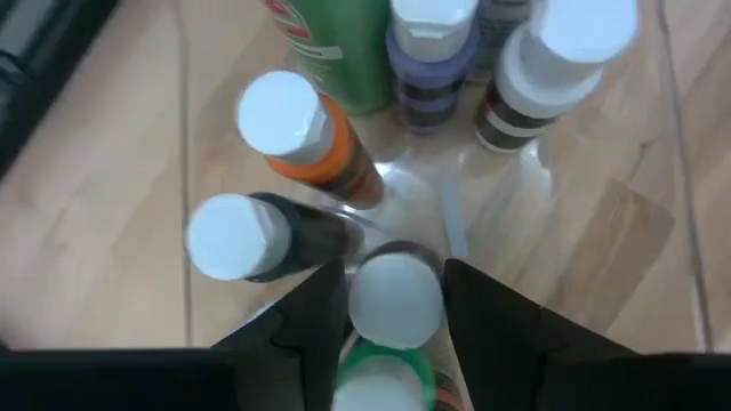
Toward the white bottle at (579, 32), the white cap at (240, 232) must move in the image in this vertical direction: up.
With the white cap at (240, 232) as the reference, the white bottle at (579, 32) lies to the right in the picture.
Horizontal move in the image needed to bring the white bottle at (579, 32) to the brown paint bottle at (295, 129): left.
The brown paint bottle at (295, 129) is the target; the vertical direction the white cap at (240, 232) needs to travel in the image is up.
